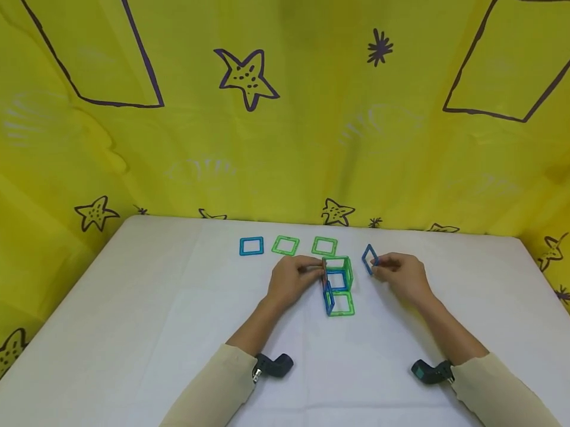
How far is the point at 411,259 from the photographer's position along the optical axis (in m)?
0.51

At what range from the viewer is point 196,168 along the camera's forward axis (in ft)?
1.96

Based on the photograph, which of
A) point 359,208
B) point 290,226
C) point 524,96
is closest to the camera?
point 524,96

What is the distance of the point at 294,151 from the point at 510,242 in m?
0.56

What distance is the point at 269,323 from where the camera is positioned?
1.616ft

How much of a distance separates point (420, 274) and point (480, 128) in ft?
0.99

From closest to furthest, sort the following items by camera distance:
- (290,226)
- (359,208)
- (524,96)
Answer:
(524,96) → (359,208) → (290,226)

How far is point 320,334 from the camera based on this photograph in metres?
0.51

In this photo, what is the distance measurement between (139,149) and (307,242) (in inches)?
16.14

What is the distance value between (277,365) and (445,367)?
0.26 meters

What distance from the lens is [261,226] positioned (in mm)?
716

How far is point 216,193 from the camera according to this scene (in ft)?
2.18

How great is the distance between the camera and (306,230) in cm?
70.2

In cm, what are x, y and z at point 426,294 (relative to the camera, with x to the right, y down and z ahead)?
(24.3, 15.5, 46.3)

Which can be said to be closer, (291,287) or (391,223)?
(291,287)

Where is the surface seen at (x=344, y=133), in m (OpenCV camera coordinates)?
(0.108, -0.160, 0.499)

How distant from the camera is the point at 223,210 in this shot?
0.71 meters

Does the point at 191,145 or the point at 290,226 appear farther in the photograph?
the point at 290,226

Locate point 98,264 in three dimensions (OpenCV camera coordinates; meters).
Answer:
(-0.400, 0.124, 0.645)

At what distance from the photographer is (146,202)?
725 mm

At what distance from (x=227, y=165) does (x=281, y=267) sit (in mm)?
257

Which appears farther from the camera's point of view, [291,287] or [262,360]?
[291,287]

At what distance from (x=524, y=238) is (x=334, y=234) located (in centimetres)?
48.4
